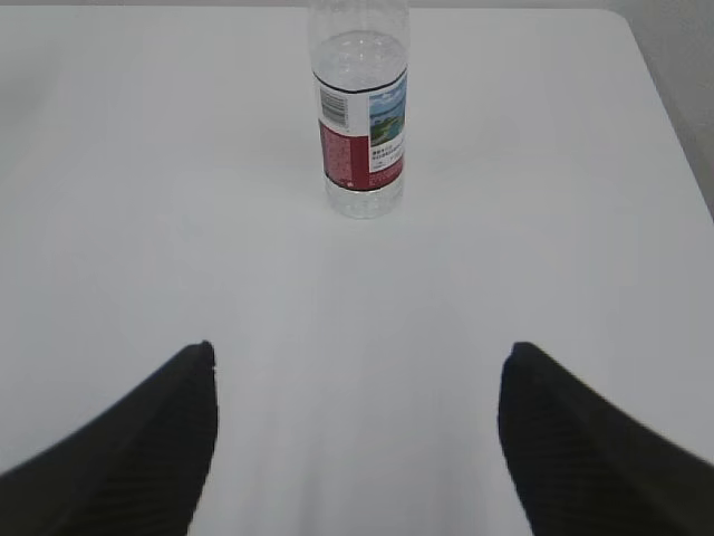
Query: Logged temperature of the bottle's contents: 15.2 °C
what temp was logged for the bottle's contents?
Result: 15.2 °C
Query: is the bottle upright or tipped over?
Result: Upright
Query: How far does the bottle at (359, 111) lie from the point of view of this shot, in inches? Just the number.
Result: 13.6
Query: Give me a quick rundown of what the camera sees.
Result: A clear plastic bottle with a red and white label stands near the far edge of a plain white tabletop. Two dark gripper fingers show at the bottom corners, and the rest of the table is empty.
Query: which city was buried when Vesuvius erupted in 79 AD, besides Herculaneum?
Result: Pompeii
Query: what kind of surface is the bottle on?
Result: A white tabletop
